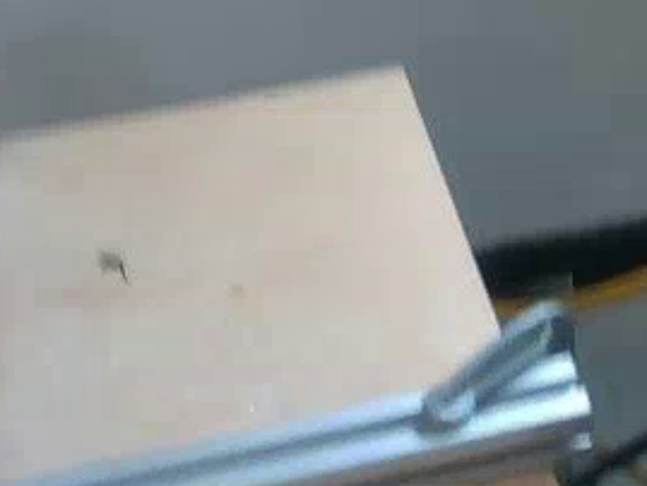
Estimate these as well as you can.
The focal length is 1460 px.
### Compare the depth of the surface at (414, 13) and the surface at (275, 229); which is closer to the camera?
surface at (275, 229)

### Find which of the surface at (402, 210) and the surface at (208, 63) lies farther from the camera.
surface at (208, 63)

### Say the depth of the surface at (239, 42). (Unit: m) Leave out the unit.
1.31

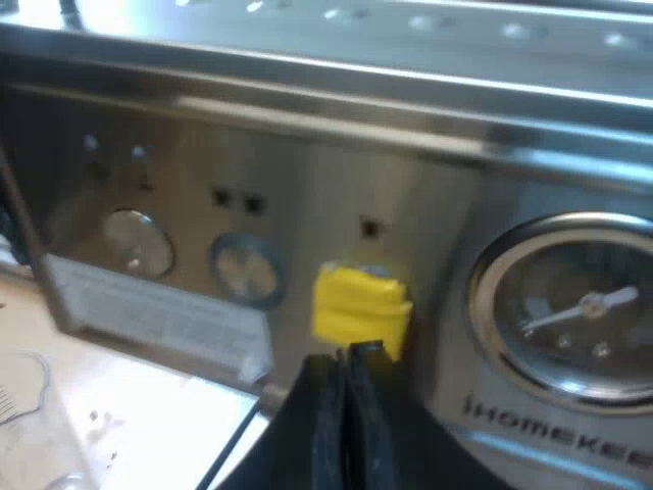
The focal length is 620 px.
### Compare the depth of the surface at (432, 448) and the surface at (44, 261); which is closer to the camera?
surface at (432, 448)

### Find which of the surface at (139, 145) and the surface at (106, 419) lies farther from the camera.
surface at (106, 419)

### Say the depth of the surface at (372, 180). (Unit: m) Leave out the unit.
0.12

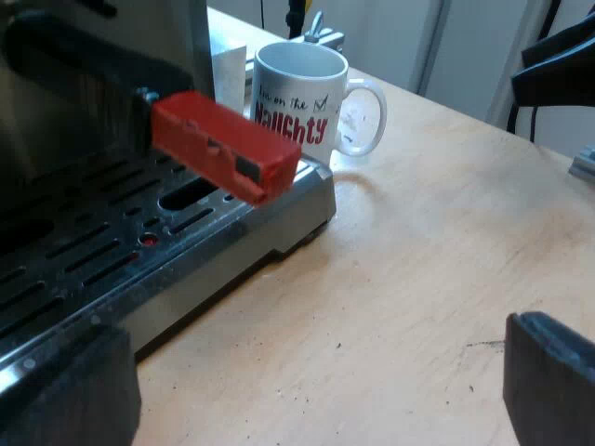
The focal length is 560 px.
### Compare the depth of the surface at (308, 45) and the surface at (49, 61); which is closer to the camera?
surface at (49, 61)

### Find which of the surface at (298, 415) and the surface at (463, 171) lies farther from the camera.
surface at (463, 171)

### Say the depth of the surface at (363, 204). (Unit: m) Leave out the unit.
0.50

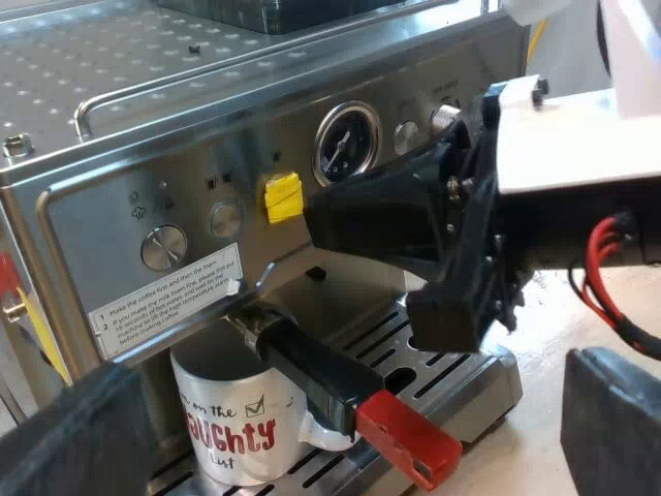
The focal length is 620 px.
### Compare the depth of the surface at (427, 253) and the surface at (383, 38); which is closer to the camera?
surface at (427, 253)

### Find which of the surface at (85, 396) and the surface at (340, 78) lies farther from the camera.
surface at (340, 78)

### Say the depth of the surface at (459, 300). (Unit: m) Leave out the unit.
0.19

